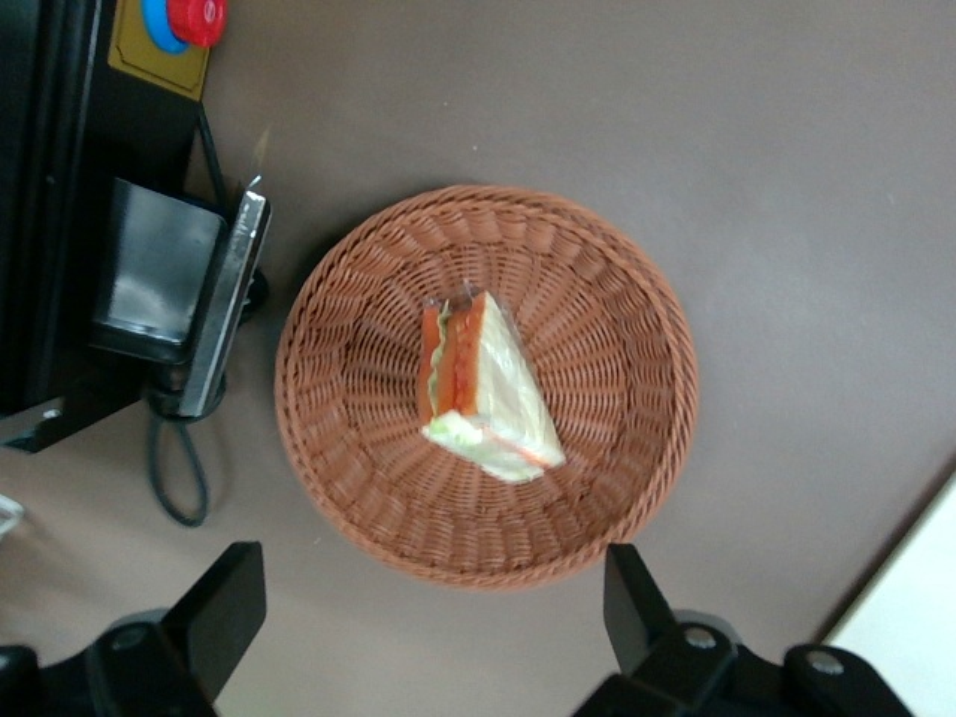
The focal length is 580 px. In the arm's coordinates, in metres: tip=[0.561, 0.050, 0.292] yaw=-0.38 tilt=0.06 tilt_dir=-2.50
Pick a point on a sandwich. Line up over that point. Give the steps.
Sandwich: at (487, 392)
Going straight down, the gripper lands at: (467, 396)
Error right in the picture ≈ 0.011 m
Error up in the picture ≈ -0.001 m
Picture right, in the arm's axes = (cos(yaw), sin(yaw)) = (cos(-0.38), sin(-0.38)) = (0.929, -0.371)
Picture up, in the arm's axes = (-sin(yaw), cos(yaw)) = (0.371, 0.929)
Move = error right × picture right + error up × picture up = 0.011 × (0.929, -0.371) + (-0.001) × (0.371, 0.929) = (0.010, -0.005) m
Target = tip + move = (0.561, 0.050) + (0.010, -0.005) = (0.571, 0.045) m
Length of the move = √(0.010² + (-0.005)²) = 0.011 m
Lined up before moving (within 0.02 m)? 0.011 < 0.02, so yes
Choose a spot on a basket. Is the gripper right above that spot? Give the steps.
Basket: at (372, 493)
Going straight down, the gripper lands at: (467, 396)
Error right in the picture ≈ -0.080 m
Error up in the picture ≈ -0.106 m
Picture right, in the arm's axes = (cos(yaw), sin(yaw)) = (cos(-0.38), sin(-0.38)) = (0.929, -0.371)
Picture up, in the arm's axes = (-sin(yaw), cos(yaw)) = (0.371, 0.929)
Move = error right × picture right + error up × picture up = -0.080 × (0.929, -0.371) + (-0.106) × (0.371, 0.929) = (-0.114, -0.069) m
Target = tip + move = (0.561, 0.050) + (-0.114, -0.069) = (0.447, -0.019) m
Length of the move = √((-0.114)² + (-0.069)²) = 0.133 m
Lined up (within 0.02 m)? 0.133 ≥ 0.02, so no
